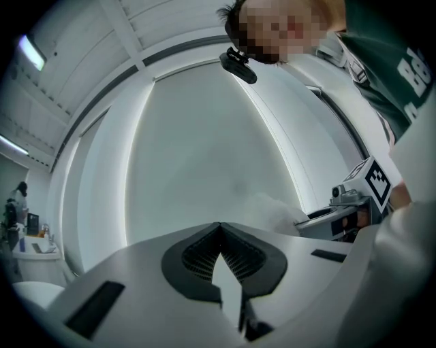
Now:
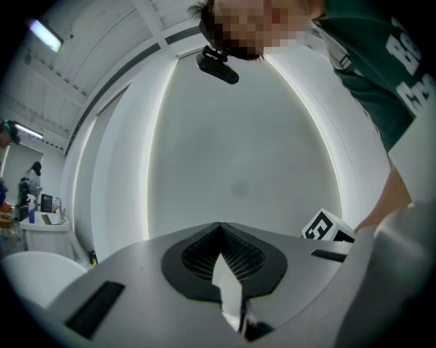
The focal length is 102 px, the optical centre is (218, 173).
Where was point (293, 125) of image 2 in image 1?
[256, 167]
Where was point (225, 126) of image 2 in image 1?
[187, 173]
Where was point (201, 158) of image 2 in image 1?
[168, 207]
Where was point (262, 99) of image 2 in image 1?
[226, 138]
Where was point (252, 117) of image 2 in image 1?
[214, 163]
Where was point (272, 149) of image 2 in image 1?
[231, 199]
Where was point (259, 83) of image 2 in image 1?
[225, 117]
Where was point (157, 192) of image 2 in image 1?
[135, 235]
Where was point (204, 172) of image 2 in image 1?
[170, 221]
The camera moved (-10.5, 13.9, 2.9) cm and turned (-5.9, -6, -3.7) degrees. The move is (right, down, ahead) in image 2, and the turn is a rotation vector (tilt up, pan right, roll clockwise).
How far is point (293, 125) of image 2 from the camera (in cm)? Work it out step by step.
Match in image 1: (256, 167)
Lens distortion: too large to triangulate
Depth ≈ 32.4 cm
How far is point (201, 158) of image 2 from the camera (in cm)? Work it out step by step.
Match in image 1: (168, 207)
Lens distortion: too large to triangulate
Depth ≈ 37.2 cm
